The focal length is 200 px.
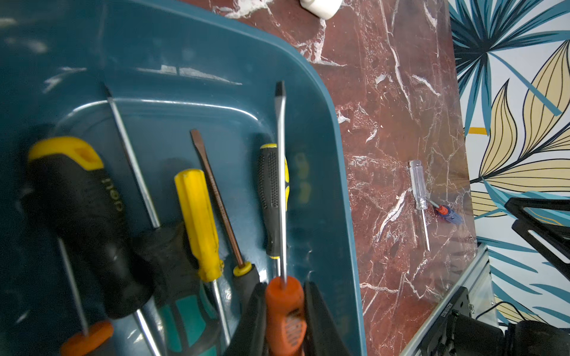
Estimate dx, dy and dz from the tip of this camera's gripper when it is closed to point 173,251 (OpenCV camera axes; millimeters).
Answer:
(-61, -12, 15)

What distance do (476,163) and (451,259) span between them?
29.1 centimetres

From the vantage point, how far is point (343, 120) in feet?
0.78

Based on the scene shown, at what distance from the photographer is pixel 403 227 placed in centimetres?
30.0

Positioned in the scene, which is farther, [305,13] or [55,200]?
[305,13]

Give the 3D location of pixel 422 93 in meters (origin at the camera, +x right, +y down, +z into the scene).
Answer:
(0.254, -0.145, 0.369)

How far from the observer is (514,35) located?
0.45 metres

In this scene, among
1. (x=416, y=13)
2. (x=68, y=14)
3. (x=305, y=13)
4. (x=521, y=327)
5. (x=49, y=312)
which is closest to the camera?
(x=68, y=14)

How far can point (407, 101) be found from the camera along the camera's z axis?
332 mm

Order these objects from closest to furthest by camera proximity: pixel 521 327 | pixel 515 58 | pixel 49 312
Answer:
pixel 49 312
pixel 521 327
pixel 515 58

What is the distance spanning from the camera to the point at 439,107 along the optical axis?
0.41 meters

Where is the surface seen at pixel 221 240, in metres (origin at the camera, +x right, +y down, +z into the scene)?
(-0.045, 0.043, 0.144)

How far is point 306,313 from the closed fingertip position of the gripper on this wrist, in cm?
3.2

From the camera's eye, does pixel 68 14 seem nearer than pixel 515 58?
Yes

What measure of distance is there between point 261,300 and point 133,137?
115mm

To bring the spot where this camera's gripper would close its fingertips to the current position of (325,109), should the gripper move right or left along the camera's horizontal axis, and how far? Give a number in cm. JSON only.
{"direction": "right", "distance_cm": 2.6}

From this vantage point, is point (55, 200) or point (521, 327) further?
point (521, 327)

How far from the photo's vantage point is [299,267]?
0.17 m

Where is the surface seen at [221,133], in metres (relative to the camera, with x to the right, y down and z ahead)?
(-0.047, -0.031, 0.149)

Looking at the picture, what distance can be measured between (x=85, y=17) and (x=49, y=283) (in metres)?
0.11

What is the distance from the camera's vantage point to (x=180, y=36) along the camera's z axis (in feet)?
0.30

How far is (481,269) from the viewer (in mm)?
502

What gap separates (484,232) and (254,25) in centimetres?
72.5

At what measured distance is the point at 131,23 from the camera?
80 mm

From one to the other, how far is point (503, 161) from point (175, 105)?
2.329 feet

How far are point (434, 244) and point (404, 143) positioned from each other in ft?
0.61

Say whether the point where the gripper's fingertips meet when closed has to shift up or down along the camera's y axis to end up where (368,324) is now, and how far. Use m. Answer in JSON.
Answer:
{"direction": "down", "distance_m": 0.117}
